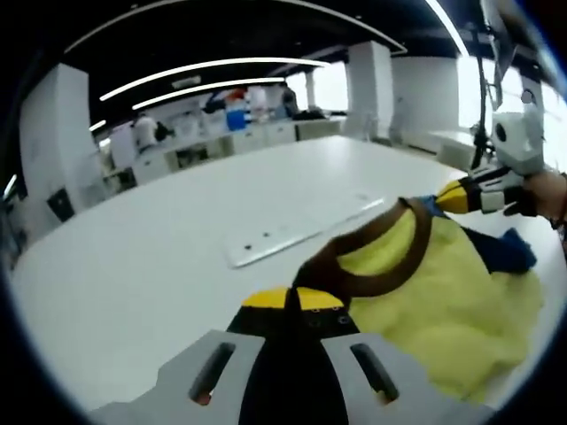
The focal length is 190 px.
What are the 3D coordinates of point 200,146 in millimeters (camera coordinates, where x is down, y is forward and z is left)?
(-1389, 3719, 2003)

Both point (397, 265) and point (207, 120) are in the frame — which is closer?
point (397, 265)

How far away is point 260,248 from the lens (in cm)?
24.1

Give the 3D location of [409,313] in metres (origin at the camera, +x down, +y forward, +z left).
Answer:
(0.088, 0.115, -0.099)

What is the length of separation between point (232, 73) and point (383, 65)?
4.369 metres

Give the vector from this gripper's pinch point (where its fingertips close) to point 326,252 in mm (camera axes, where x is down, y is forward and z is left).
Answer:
(-19, 8, -29)

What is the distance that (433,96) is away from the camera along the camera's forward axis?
104.24 inches

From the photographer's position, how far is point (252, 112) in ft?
16.156

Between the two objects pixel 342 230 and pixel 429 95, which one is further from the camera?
pixel 429 95

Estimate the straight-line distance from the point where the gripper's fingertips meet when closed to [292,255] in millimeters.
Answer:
102

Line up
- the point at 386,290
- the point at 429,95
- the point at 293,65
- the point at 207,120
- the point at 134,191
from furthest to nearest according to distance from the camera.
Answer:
the point at 293,65
the point at 429,95
the point at 207,120
the point at 134,191
the point at 386,290

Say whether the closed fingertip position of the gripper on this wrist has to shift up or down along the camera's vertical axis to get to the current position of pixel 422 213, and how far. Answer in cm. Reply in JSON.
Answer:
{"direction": "up", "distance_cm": 4.5}

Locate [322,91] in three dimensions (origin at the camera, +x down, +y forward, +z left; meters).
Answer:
(-3.317, 4.554, -0.924)

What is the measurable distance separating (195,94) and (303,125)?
174.28 inches

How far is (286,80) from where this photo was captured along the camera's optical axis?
5208 millimetres

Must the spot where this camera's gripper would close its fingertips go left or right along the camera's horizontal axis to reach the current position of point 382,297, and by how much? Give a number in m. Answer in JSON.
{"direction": "right", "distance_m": 0.078}

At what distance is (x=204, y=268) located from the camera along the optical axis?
8.35 inches

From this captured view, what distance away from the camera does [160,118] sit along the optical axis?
4.351 meters

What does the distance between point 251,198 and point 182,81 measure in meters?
6.189

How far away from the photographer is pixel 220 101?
15.227 feet

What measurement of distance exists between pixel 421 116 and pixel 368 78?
4.765 ft

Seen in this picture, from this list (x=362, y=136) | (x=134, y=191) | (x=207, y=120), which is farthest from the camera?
(x=362, y=136)

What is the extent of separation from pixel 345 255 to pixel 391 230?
5.4cm

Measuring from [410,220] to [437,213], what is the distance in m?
0.042

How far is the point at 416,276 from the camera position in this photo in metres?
0.134

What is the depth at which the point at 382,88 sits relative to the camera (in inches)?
122.04

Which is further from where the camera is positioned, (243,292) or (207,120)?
(207,120)
